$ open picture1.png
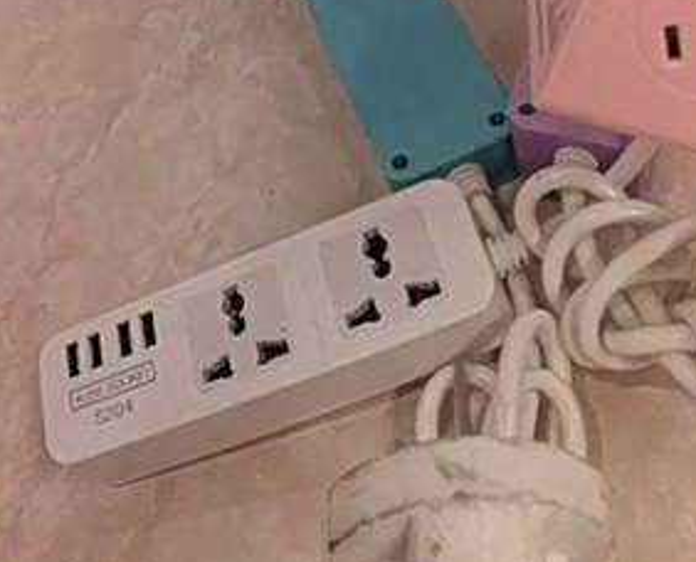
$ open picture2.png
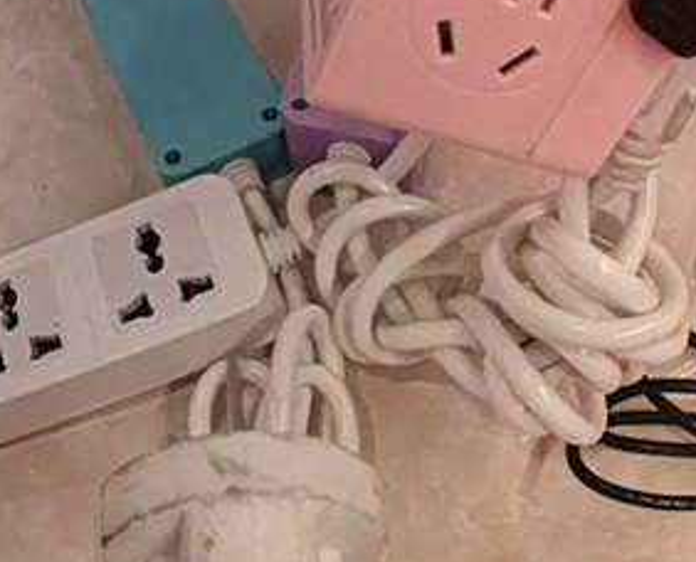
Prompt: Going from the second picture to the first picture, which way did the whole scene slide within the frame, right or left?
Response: right

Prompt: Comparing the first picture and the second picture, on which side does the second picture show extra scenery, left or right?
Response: right

